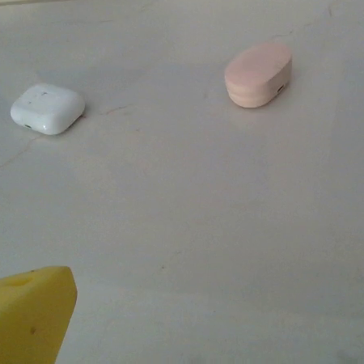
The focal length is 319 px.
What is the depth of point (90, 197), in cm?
21.6
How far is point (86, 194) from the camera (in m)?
0.22
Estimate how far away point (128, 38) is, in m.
0.34
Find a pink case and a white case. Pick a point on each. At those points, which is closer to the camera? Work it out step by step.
Pink case: at (259, 74), depth ≈ 22.8 cm
White case: at (48, 109), depth ≈ 25.1 cm
Compare the depths: 22.8 < 25.1
Closer to the camera: pink case
